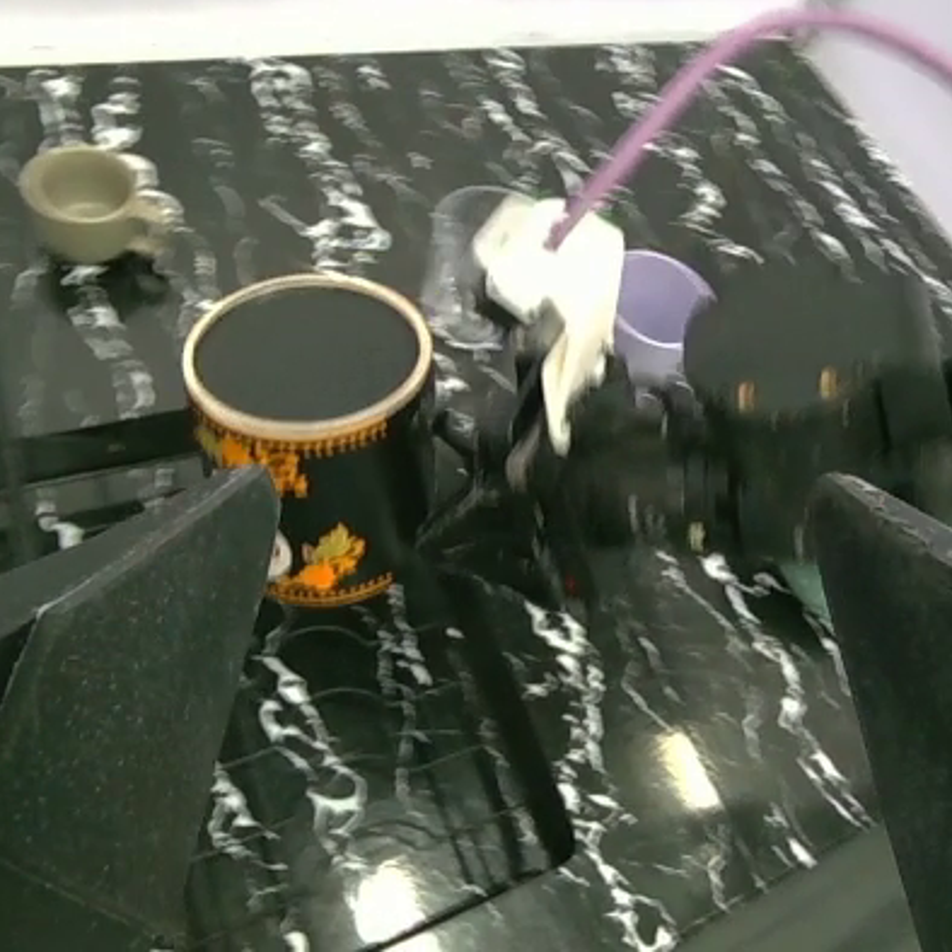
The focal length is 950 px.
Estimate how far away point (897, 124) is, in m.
0.999
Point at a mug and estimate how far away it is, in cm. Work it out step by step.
Location: (93, 196)
Edges: (91, 146), (110, 261)
Apparent size = sqrt((110 - 91)^2 + (261 - 146)^2) = 117 px
Real size ≈ 7.6 cm
Depth = focal length * real size / apparent size = 950 * 7.6 / 117 = 61.7 cm
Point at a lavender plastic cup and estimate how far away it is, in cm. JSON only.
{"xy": [660, 288], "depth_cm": 64.5}
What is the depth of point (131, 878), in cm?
10.1
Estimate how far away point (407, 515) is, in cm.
41.2
